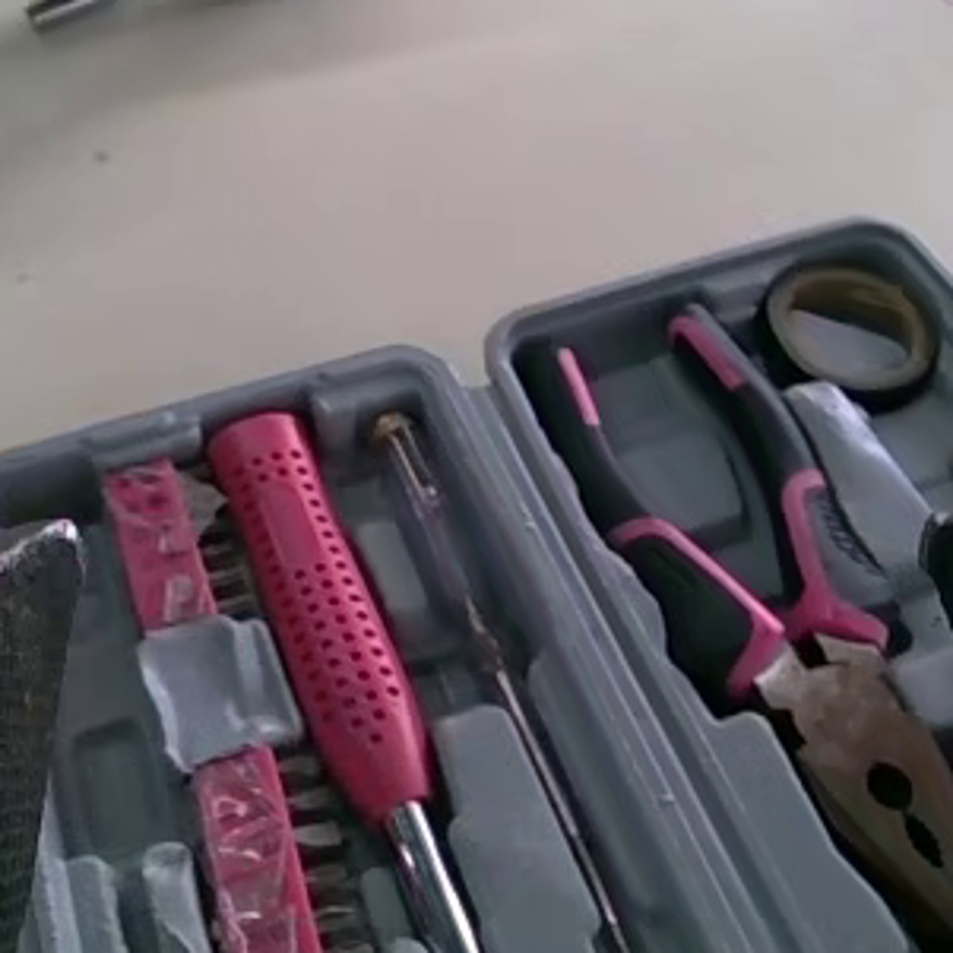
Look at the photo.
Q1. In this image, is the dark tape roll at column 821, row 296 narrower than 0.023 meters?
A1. no

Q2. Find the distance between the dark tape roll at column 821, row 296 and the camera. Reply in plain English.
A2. The camera is separated from the dark tape roll at column 821, row 296 by 31.8 centimeters.

